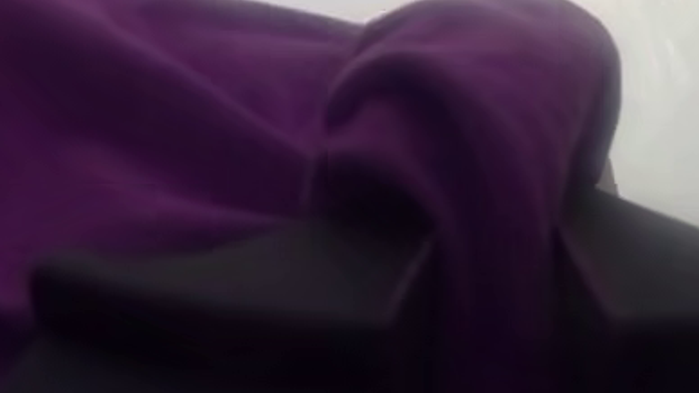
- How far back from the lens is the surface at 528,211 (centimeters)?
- Roughly 7.4 centimeters.
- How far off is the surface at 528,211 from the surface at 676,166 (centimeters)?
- Roughly 43.4 centimeters.
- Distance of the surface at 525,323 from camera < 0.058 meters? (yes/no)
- No.
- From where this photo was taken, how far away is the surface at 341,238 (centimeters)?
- Roughly 7.2 centimeters.
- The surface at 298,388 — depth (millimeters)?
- Roughly 44 millimeters.
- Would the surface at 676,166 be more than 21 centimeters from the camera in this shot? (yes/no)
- Yes.
